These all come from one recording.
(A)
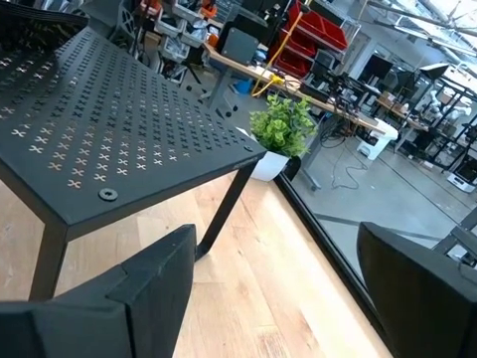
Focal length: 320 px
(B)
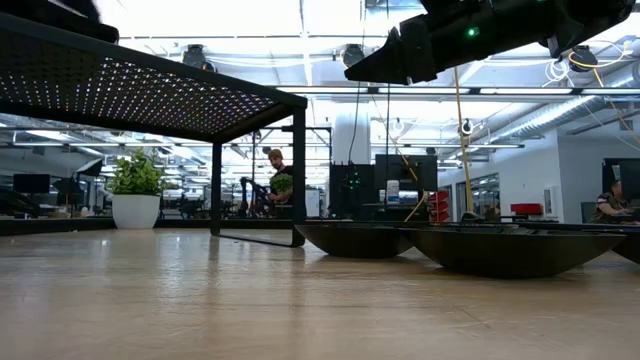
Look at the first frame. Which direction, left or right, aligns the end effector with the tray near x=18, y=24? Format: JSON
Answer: {"value": "left"}
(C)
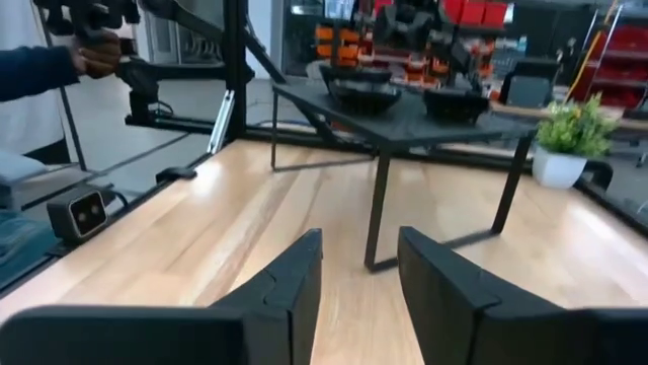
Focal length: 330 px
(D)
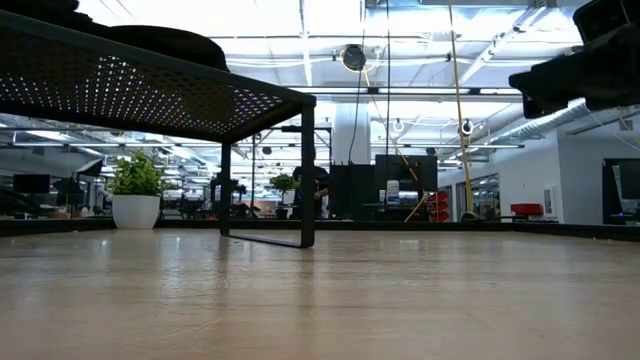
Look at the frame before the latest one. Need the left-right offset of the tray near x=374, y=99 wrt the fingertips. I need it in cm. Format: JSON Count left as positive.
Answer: {"left_cm": -4.8}
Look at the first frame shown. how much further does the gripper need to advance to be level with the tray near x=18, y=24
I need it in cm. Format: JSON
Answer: {"value_cm": 17.1}
